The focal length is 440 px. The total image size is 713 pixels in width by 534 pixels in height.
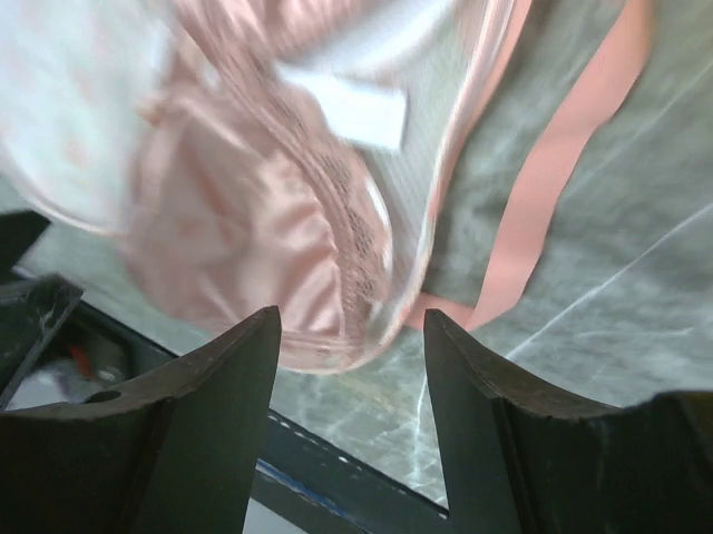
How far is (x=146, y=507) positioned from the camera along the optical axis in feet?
0.214

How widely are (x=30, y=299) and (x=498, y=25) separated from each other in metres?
0.190

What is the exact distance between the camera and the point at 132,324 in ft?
1.221

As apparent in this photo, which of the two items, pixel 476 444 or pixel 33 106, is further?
pixel 33 106

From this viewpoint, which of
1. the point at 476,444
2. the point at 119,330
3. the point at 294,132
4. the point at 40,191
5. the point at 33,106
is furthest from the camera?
the point at 119,330

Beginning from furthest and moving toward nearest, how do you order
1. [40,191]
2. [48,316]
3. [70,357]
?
[70,357] → [40,191] → [48,316]

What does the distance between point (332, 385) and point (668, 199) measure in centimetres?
21.8

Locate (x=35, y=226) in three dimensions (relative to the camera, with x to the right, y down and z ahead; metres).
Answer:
(-0.170, -0.020, 0.223)

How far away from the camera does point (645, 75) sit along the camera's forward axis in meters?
0.157

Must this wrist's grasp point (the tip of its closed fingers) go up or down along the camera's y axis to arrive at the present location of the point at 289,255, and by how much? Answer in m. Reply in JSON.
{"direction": "up", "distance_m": 0.023}

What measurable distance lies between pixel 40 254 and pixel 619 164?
0.449m

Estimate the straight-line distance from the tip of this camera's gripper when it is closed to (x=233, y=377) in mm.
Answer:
57

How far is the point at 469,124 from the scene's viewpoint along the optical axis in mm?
177

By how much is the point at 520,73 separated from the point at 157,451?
177 millimetres

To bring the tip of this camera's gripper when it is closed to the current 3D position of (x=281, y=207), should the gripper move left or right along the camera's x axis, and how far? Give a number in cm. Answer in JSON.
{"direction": "left", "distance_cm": 3.5}

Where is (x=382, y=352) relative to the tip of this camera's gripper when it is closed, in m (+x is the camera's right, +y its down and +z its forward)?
(0.016, 0.035, 0.116)

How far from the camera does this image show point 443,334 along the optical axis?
11.6cm

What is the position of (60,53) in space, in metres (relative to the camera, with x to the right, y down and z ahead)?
(-0.192, -0.133, 0.273)

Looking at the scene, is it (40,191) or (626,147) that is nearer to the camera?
(626,147)

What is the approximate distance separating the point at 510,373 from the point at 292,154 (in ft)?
0.461

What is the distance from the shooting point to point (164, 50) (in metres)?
0.215

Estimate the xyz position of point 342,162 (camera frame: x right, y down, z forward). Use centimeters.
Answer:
(-1.0, -4.5, 19.3)

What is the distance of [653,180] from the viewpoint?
0.170 m

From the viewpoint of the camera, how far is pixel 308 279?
223mm

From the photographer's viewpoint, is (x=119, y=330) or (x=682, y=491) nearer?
(x=682, y=491)

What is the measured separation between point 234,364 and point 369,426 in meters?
0.220

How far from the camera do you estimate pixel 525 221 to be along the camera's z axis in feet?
0.638
